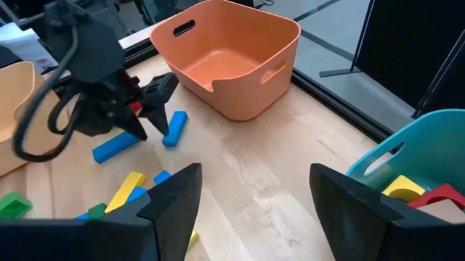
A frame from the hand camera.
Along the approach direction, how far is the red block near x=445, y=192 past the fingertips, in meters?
0.133
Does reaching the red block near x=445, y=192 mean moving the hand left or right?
right
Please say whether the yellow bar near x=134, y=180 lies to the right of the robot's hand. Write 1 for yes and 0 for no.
0
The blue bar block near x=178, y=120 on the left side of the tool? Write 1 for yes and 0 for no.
1
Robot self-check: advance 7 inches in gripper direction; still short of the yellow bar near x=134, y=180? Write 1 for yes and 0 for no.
1
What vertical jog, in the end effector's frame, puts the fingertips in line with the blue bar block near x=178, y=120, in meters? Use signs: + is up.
-0.083
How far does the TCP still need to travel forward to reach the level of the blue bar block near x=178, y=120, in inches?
13.0
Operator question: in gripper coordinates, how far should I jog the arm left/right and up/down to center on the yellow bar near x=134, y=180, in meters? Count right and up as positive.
-0.174, -0.154
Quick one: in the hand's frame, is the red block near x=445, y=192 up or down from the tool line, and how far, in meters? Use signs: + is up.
-0.106
